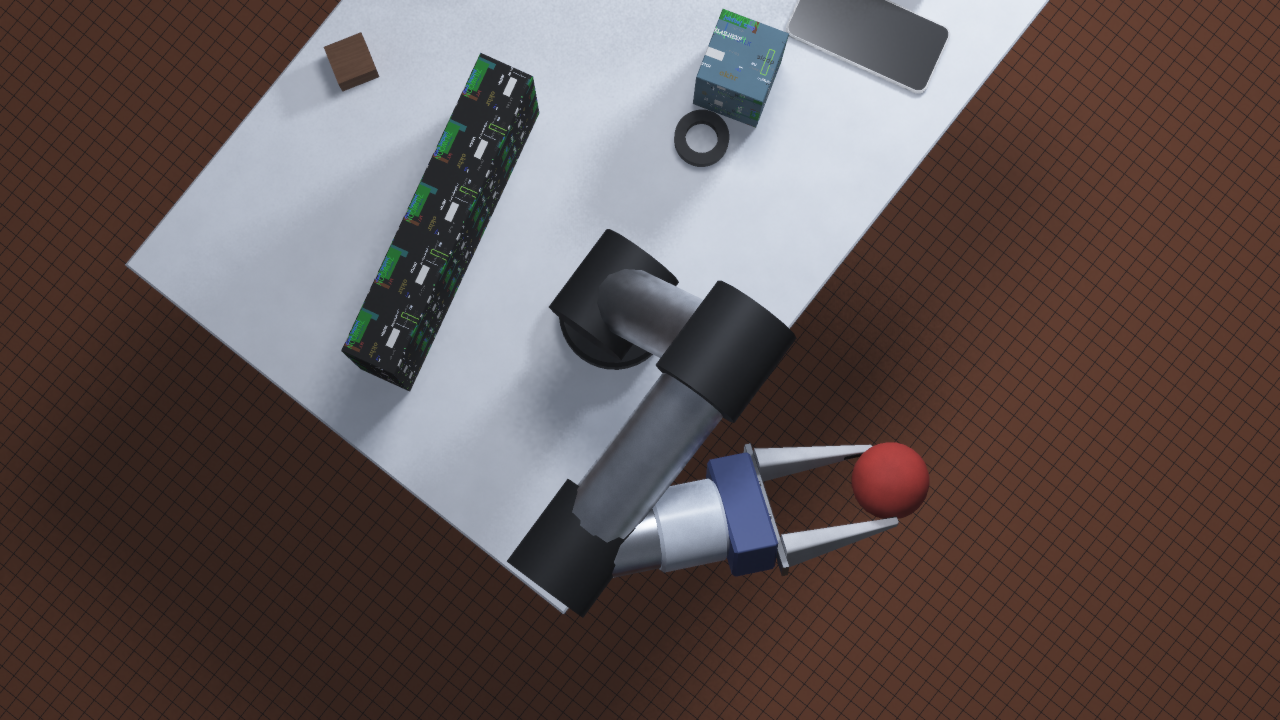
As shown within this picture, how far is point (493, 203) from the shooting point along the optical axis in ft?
8.791

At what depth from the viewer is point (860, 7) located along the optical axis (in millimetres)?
2726

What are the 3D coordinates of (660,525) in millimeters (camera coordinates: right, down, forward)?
(18, 143, 2384)

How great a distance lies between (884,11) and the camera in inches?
107.33

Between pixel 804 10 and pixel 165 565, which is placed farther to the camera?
pixel 165 565

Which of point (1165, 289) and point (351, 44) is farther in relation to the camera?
point (1165, 289)

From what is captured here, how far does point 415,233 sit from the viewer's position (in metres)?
2.523

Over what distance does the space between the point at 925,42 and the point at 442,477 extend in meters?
0.642

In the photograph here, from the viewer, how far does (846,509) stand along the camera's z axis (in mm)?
3374

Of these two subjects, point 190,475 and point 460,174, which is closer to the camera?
point 460,174

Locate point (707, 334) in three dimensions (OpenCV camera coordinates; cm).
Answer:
(5.7, -2.1, 230.6)

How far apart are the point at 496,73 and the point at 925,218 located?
1.002 m

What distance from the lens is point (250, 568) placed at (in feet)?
11.036

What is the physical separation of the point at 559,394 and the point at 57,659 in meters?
0.968

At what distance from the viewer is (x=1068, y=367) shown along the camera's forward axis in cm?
339.1

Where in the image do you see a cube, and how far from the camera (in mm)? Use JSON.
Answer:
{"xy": [351, 61], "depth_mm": 2687}

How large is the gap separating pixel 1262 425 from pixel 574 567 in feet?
4.309

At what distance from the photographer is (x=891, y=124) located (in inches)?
107.24
